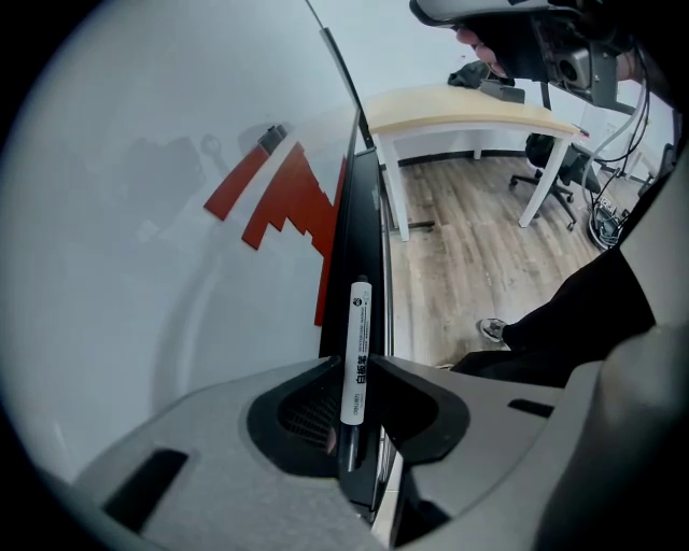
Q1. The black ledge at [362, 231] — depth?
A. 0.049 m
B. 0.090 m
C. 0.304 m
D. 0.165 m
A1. D

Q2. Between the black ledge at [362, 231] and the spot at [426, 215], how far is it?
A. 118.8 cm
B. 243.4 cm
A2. A

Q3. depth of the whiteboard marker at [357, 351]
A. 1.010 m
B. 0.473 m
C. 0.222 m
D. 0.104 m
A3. D

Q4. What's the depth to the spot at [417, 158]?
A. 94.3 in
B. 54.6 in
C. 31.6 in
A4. B

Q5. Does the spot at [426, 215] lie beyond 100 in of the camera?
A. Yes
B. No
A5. B

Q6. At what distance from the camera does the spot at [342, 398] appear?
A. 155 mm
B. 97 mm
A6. B

